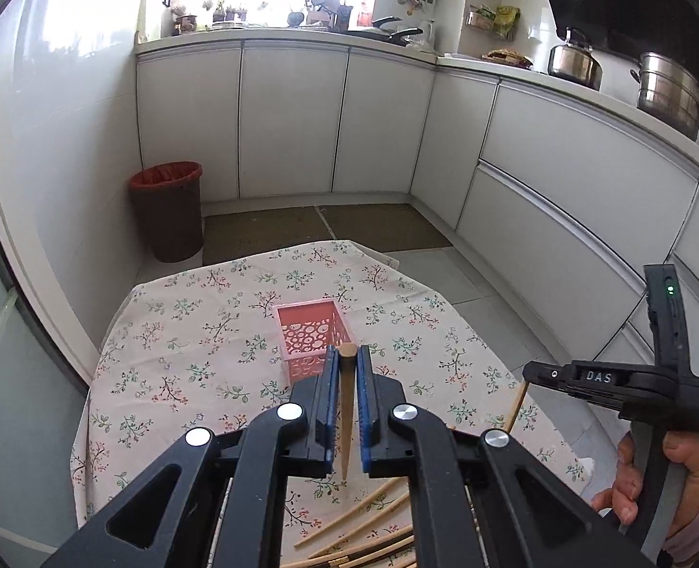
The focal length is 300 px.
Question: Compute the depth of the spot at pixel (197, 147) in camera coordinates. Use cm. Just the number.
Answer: 92.3

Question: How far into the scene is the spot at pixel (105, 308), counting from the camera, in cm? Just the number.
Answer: 56.9

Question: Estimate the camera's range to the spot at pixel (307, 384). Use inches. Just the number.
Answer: 3.9

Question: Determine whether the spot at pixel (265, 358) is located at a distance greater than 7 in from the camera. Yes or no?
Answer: Yes.

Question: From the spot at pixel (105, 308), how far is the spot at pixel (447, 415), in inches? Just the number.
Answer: 31.4

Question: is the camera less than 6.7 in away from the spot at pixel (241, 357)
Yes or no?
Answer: No.

